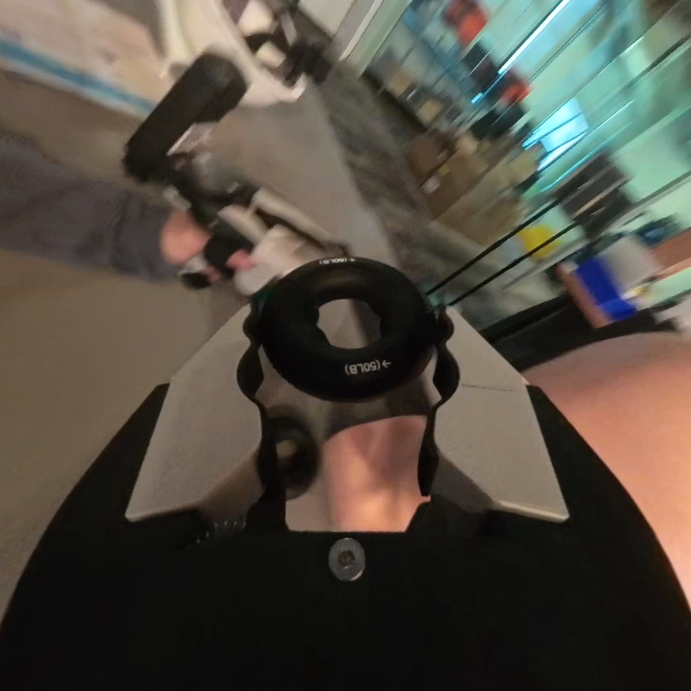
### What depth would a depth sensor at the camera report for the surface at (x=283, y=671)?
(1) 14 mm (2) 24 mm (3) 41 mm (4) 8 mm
(3)

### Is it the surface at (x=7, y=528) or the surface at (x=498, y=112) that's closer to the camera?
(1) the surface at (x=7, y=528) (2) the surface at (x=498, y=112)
(1)

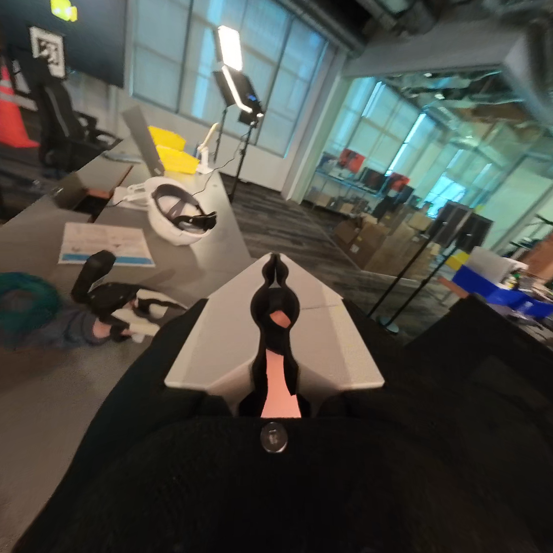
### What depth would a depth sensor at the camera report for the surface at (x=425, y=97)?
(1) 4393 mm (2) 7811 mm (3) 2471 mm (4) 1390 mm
(1)

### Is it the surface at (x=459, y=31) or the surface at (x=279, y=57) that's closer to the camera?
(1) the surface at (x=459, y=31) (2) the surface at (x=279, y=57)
(1)

